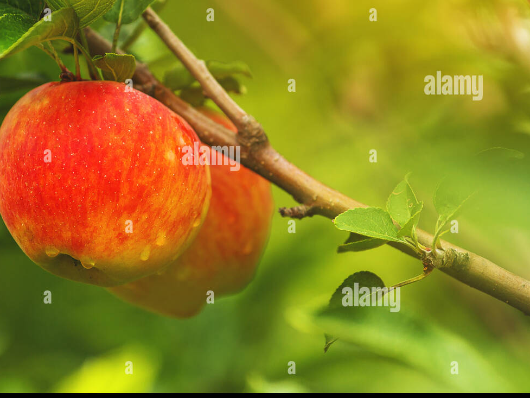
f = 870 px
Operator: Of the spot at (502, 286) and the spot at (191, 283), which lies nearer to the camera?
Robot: The spot at (502, 286), I think.
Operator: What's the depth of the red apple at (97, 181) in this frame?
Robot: Its depth is about 288 mm.
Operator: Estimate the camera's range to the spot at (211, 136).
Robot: It's 334 mm away.
